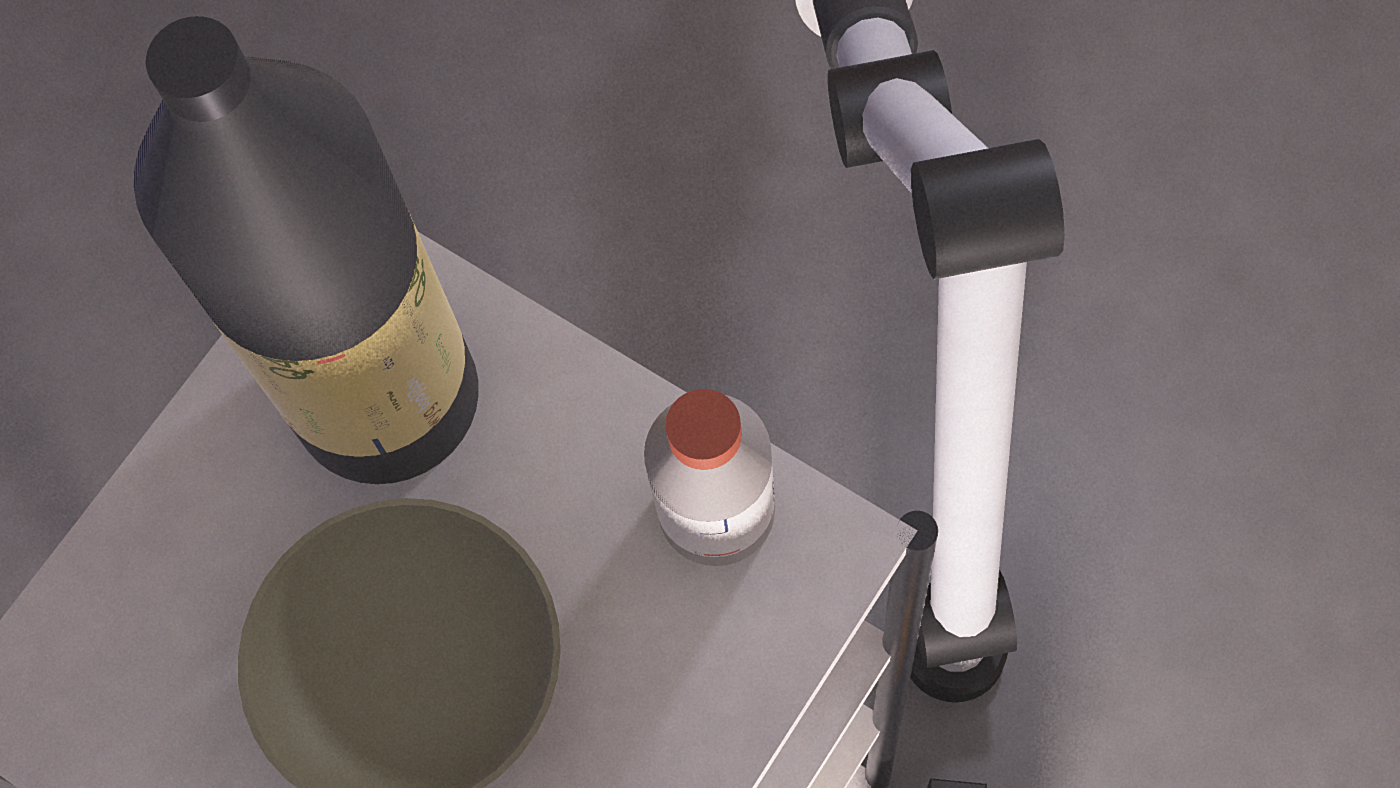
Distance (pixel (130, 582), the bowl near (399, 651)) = 13.0 cm.
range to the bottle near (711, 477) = 81.8 cm.
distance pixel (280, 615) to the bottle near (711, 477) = 20.7 cm.
